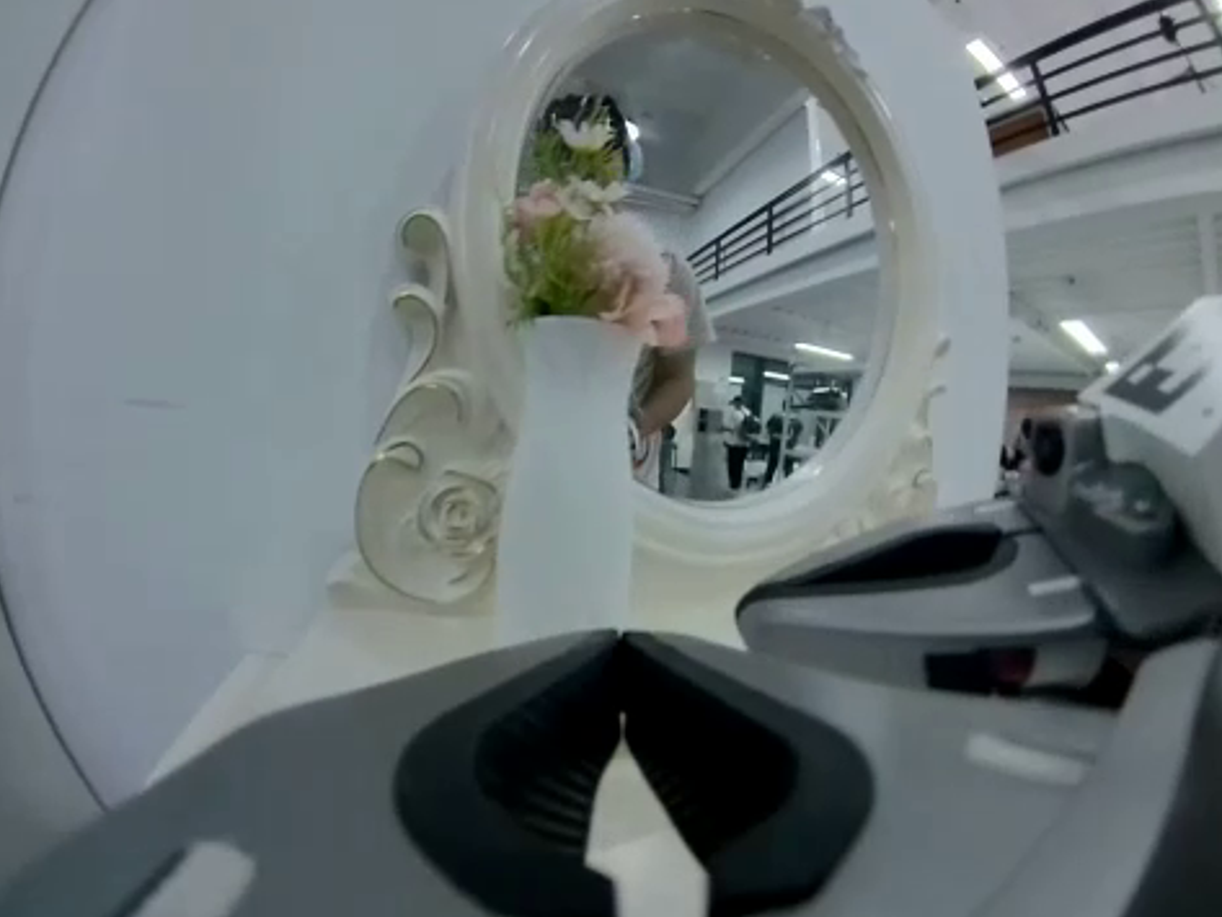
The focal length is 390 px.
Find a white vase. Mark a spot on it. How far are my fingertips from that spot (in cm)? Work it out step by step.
Where the fingertips would meet: at (634, 615), depth ≈ 11.0 cm
White vase: at (564, 528), depth ≈ 21.6 cm
Forward = object depth − fingertip depth = 21.6 − 11.0 = 10.6 cm
Right of the fingertips ≈ -3.3 cm
Down from the fingertips ≈ -0.1 cm
Straight-line distance = √(forward² + right² + down²) = √(10.6² + (-3.3)² + (-0.1)²) = 11.1 cm
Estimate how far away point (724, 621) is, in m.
0.338
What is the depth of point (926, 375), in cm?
40.1
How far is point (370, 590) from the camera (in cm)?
28.5
